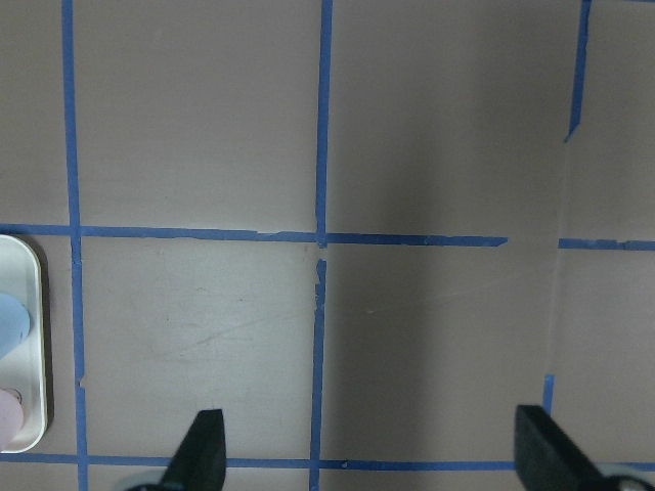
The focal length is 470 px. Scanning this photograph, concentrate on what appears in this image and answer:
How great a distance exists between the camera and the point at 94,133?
1.486ft

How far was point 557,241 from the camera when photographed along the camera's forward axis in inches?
18.71

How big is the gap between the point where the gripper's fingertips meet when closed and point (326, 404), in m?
0.348

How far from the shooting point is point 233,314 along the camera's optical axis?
478 millimetres

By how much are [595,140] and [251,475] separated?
0.487 meters

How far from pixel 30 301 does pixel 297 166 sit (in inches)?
11.64

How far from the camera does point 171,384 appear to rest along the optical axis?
0.486 m

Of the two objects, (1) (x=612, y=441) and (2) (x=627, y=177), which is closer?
(2) (x=627, y=177)

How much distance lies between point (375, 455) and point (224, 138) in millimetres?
359

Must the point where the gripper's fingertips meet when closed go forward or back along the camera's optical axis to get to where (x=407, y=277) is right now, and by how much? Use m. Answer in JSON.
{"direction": "forward", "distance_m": 0.316}

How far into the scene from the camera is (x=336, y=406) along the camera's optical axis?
49.2 cm

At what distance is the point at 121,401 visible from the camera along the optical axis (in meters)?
0.487

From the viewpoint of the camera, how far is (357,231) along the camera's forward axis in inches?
18.50

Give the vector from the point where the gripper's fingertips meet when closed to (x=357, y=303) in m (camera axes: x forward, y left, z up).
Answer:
(0.319, -0.015, 0.001)

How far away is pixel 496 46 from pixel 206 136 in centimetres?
29.0

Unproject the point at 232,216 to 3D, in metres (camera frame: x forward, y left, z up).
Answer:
(0.466, 0.096, 0.031)

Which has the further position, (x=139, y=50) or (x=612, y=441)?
(x=612, y=441)

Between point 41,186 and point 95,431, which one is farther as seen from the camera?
point 95,431

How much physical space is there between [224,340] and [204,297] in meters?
0.049

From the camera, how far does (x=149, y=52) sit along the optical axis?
445 millimetres

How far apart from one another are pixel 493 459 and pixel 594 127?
355mm

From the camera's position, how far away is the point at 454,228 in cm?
47.1

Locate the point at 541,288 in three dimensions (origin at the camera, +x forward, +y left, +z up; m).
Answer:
(0.481, -0.214, -0.042)

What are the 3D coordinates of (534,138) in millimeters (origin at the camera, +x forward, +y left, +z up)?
(462, -199, 106)

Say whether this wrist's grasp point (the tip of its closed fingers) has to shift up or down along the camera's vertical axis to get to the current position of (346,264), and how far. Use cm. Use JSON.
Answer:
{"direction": "up", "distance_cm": 4.0}
